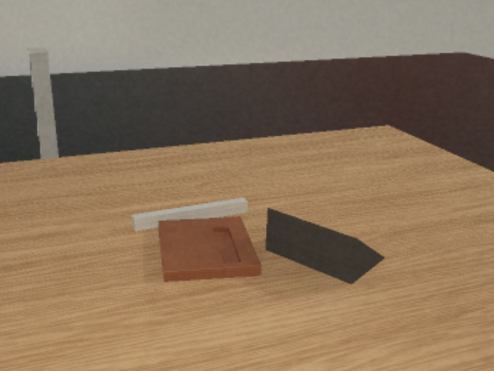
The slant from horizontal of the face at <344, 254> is 90°.
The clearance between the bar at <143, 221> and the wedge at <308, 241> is 7.3 cm.
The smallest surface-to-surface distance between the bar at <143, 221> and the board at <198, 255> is 0.5 cm.
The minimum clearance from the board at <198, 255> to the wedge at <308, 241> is 1.6 cm.
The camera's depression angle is 22°.
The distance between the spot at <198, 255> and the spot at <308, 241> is 11.0 cm.
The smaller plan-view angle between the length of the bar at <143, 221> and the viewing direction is 64°.
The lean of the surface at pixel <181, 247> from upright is 90°.
